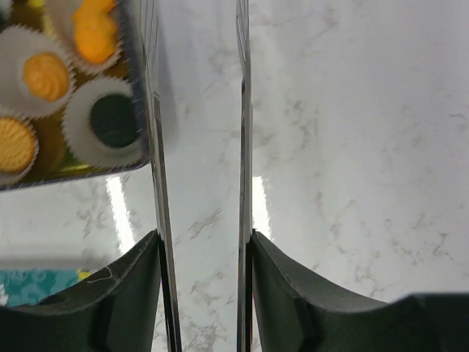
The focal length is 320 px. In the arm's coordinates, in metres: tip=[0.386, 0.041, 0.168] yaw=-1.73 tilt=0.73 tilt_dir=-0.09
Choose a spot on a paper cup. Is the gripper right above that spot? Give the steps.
Paper cup: at (17, 44)
Going straight down, the gripper lands at: (216, 194)
Offset right in the image ≈ -0.165 m
Offset up in the image ≈ 0.132 m
Image right, in the arm's axes = (cos(yaw), sin(yaw)) = (cos(-1.73), sin(-1.73)) = (-0.159, -0.987)
Image up, in the arm's axes = (-sin(yaw), cos(yaw)) = (0.987, -0.159)
Move = offset right × image right + offset up × image up = -0.165 × (-0.159, -0.987) + 0.132 × (0.987, -0.159) = (0.157, 0.142) m
Goal = tip + move = (0.386, 0.041) + (0.157, 0.142) = (0.543, 0.183) m
Distance to move = √(0.157² + 0.142²) = 0.212 m
Lined up (within 0.02 m)? 0.212 ≥ 0.02, so no
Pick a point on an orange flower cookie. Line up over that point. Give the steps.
Orange flower cookie: at (45, 73)
Going straight down, the gripper lands at: (216, 194)
Offset right in the image ≈ -0.146 m
Offset up in the image ≈ 0.109 m
Image right, in the arm's axes = (cos(yaw), sin(yaw)) = (cos(-1.73), sin(-1.73)) = (-0.159, -0.987)
Image up, in the arm's axes = (-sin(yaw), cos(yaw)) = (0.987, -0.159)
Move = offset right × image right + offset up × image up = -0.146 × (-0.159, -0.987) + 0.109 × (0.987, -0.159) = (0.131, 0.127) m
Goal = tip + move = (0.386, 0.041) + (0.131, 0.127) = (0.517, 0.168) m
Distance to move = √(0.131² + 0.127²) = 0.182 m
Lined up already (within 0.02 m)? 0.182 ≥ 0.02, so no
